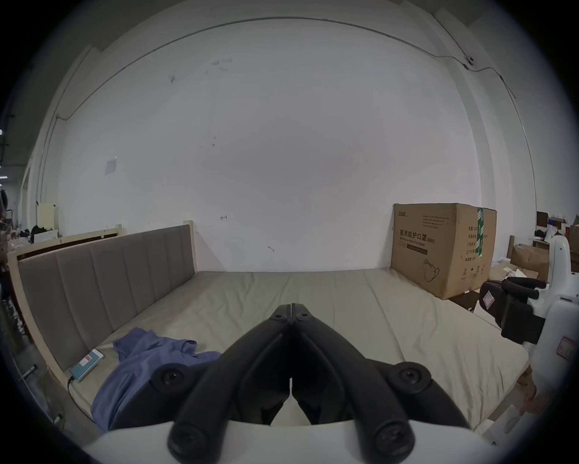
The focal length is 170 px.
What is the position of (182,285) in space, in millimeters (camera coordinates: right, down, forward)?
(-653, 324, 905)

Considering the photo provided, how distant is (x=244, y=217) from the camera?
3.804 feet

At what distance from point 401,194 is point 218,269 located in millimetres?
1495

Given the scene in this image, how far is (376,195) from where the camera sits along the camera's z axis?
1.149m

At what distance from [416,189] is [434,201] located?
0.225 metres

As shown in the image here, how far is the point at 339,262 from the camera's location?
119.8cm

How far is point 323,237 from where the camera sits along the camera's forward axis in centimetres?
118.0

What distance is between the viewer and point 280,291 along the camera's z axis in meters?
0.875

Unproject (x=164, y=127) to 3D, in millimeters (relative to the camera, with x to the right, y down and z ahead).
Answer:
(-1063, -896, 1059)

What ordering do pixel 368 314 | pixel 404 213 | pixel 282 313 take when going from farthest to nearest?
pixel 404 213 > pixel 368 314 > pixel 282 313

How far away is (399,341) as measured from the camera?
1.396 ft

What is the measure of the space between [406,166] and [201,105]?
171.2 cm

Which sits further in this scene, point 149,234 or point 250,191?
point 250,191

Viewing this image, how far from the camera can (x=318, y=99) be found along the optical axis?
1056 millimetres

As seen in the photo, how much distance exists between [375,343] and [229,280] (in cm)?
86.7

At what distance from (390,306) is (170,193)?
1.587m

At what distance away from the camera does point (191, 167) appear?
3.638ft

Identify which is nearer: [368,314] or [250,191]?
[368,314]

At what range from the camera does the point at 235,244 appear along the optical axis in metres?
1.178

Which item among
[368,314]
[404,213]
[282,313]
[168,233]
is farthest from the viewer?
[404,213]

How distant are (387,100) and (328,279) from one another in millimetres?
1517

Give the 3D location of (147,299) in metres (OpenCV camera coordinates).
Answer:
(-0.682, 0.320, 0.613)

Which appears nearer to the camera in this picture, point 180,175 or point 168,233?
point 168,233
